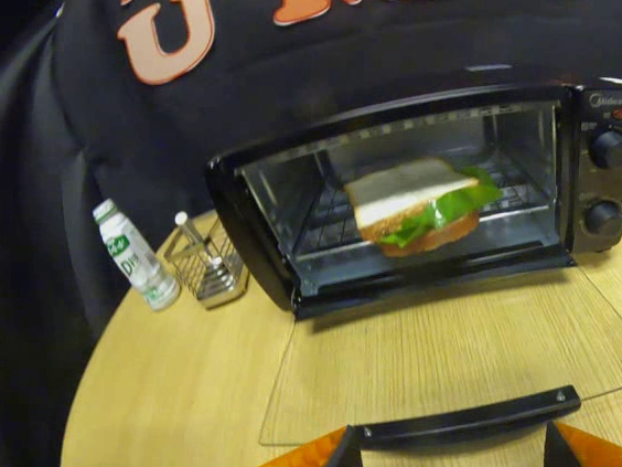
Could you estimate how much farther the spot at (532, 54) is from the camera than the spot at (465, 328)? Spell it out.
twenty-six centimetres
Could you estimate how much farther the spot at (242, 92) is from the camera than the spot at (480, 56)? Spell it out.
sixteen centimetres
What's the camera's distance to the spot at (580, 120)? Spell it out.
nineteen centimetres
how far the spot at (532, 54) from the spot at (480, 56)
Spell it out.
ten centimetres
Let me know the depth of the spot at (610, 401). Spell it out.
fifteen centimetres
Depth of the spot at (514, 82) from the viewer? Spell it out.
twenty-one centimetres
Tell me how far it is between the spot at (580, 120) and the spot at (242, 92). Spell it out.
sixty-seven centimetres
